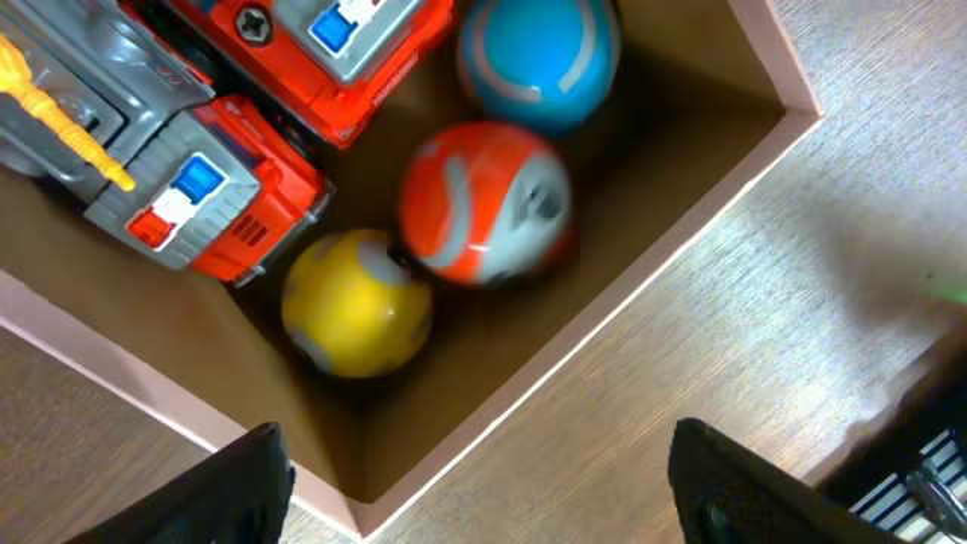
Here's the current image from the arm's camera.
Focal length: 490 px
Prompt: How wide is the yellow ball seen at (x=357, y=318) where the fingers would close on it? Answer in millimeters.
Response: 48 millimeters

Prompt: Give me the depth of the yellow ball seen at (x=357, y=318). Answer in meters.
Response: 0.176 meters

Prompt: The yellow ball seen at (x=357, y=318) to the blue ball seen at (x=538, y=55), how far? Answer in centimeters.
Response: 11.0 centimeters

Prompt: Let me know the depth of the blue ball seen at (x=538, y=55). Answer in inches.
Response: 6.4 inches

